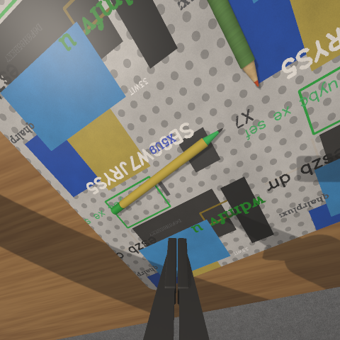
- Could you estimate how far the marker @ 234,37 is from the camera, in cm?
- 12.4 cm
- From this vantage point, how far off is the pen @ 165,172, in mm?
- 169 mm
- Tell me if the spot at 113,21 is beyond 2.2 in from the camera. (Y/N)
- Y
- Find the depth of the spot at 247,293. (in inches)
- 9.4 in
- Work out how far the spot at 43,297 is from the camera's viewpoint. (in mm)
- 272 mm
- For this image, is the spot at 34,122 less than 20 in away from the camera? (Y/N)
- Y
